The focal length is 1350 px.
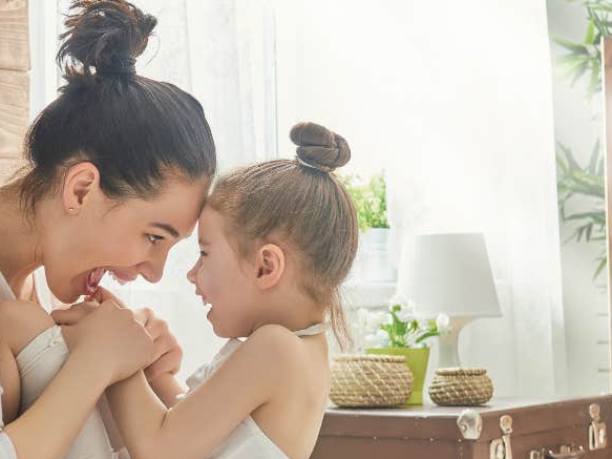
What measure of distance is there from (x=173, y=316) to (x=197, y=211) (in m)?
1.13

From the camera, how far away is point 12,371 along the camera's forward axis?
1.62 metres

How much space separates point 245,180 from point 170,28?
1.12 meters

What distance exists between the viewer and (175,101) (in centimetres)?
181

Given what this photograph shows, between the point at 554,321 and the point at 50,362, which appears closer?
the point at 50,362

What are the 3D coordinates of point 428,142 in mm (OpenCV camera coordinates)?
(351, -249, 3887)

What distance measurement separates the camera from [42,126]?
1.79 metres

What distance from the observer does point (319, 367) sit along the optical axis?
1888 millimetres

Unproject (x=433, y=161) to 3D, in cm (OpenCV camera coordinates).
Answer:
(36, -19, 389)

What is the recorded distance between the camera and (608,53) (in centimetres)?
357

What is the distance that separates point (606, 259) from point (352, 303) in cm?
102

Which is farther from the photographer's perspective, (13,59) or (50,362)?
(13,59)

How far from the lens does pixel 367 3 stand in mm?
3787

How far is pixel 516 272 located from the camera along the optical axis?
401 cm

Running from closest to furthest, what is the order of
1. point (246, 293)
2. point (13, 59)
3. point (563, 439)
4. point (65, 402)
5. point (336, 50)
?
point (65, 402)
point (246, 293)
point (13, 59)
point (563, 439)
point (336, 50)

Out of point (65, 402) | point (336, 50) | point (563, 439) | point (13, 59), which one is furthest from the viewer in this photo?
point (336, 50)

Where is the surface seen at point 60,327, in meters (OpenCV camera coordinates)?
(-0.32, 0.13, 1.73)

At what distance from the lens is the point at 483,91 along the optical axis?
398 centimetres

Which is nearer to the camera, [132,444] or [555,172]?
[132,444]

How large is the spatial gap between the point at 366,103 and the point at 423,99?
222 mm

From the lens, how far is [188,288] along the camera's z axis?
2.99 meters

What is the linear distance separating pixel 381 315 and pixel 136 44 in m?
1.44

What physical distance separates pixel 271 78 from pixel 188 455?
1.68 metres
